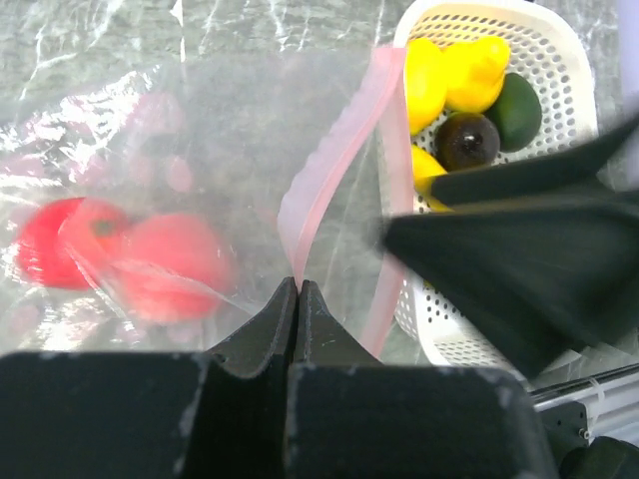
Tell me if the zip-top bag @ 200,120 is nearer to the camera than 0.6 metres. (yes/no)
yes
Would the spot at pixel 442,155 be more than 0.3 metres from the camera in this shot? (yes/no)
yes
Determine whether the dark purple ball @ 467,140 is located at a distance greater than 0.7 metres from the camera. (yes/no)
no
Estimate how far the white basket @ 559,45 lies from the zip-top bag @ 200,120 in the physical scene.
about 0.375 metres
Could you work out the distance between the dark purple ball @ 467,140 and the red apple @ 50,239?
about 0.371 metres
